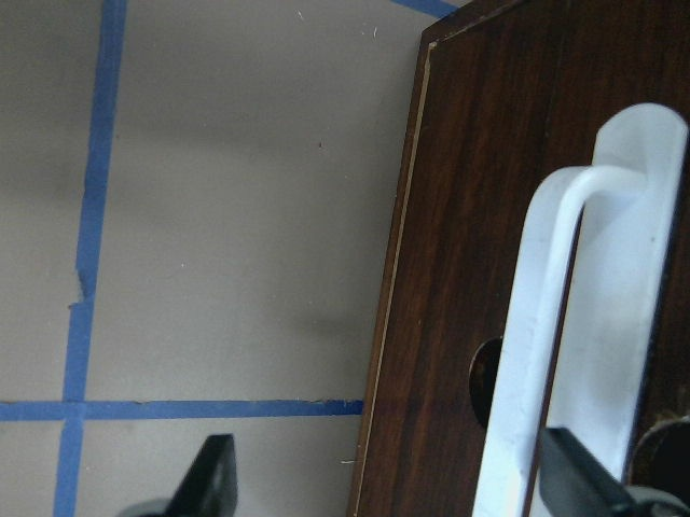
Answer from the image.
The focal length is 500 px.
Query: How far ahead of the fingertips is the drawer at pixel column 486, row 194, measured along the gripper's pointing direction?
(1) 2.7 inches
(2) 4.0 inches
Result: 1
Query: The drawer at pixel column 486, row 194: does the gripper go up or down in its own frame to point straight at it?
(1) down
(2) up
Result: 2
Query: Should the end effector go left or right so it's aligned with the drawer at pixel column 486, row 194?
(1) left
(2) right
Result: 2
